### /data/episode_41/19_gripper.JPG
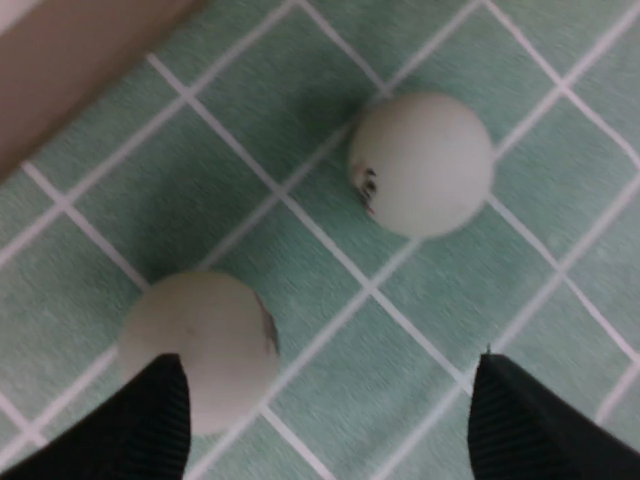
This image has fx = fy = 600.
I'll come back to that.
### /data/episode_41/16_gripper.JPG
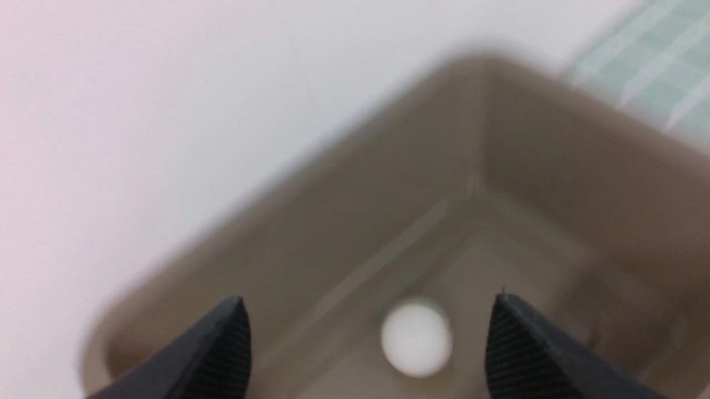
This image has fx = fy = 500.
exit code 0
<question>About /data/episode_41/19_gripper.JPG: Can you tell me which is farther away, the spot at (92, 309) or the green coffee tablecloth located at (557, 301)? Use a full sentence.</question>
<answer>Measured from the camera, the farther of the spot at (92, 309) and the green coffee tablecloth located at (557, 301) is the green coffee tablecloth located at (557, 301).</answer>
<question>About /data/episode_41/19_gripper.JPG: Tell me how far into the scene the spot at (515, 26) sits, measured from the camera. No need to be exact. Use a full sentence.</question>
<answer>The spot at (515, 26) is at a depth of 0.21m.</answer>
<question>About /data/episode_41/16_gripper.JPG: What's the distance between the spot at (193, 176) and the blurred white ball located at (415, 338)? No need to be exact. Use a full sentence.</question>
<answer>A straight line from the spot at (193, 176) to the blurred white ball located at (415, 338) would be 0.15m long.</answer>
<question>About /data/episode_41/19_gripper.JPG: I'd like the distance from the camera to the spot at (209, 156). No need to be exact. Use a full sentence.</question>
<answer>The z-distance from the camera to the spot at (209, 156) is 0.18m.</answer>
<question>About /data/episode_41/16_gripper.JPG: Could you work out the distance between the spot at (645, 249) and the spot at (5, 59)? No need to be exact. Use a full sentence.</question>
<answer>The segment joining the spot at (645, 249) and the spot at (5, 59) has a length of 0.32m.</answer>
